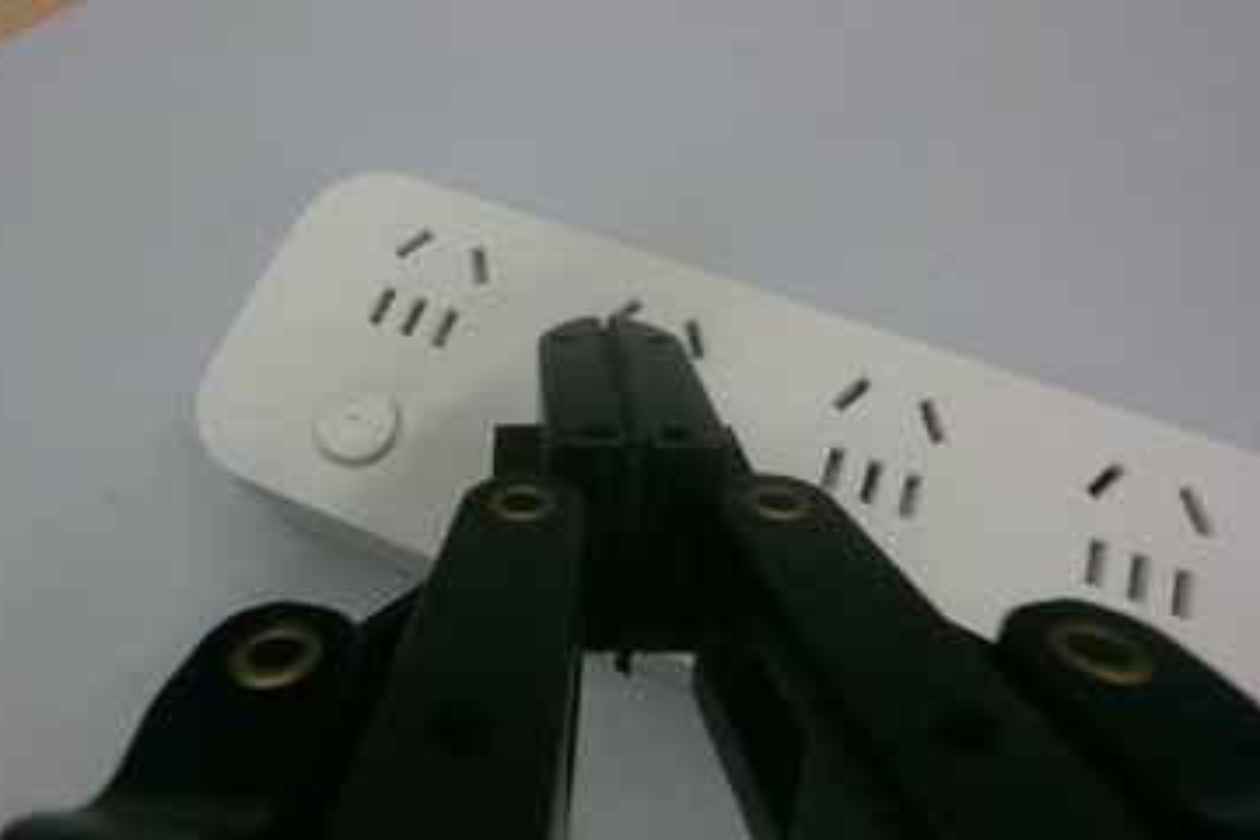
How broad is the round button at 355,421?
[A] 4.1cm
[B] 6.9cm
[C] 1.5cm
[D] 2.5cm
[C]
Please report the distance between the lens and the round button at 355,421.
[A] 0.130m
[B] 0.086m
[A]
